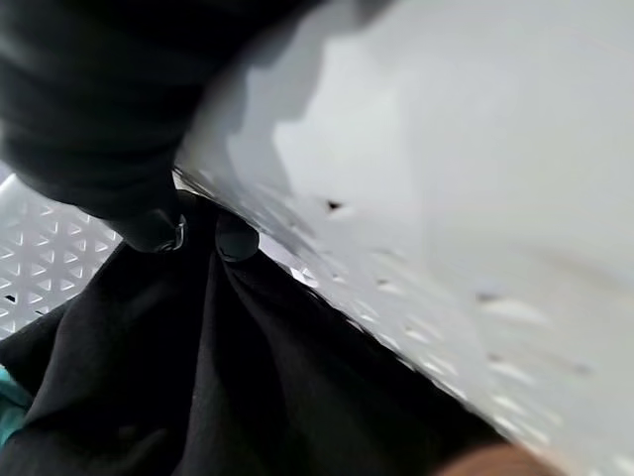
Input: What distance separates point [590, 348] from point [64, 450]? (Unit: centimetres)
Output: 12.2 centimetres.
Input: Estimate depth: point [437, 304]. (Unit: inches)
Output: 2.5 inches.
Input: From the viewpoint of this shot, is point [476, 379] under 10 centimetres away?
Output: Yep.
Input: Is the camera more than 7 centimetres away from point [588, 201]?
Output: Nope.
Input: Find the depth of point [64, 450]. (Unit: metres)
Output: 0.086 metres.
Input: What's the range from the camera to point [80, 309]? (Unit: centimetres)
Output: 10.0 centimetres.
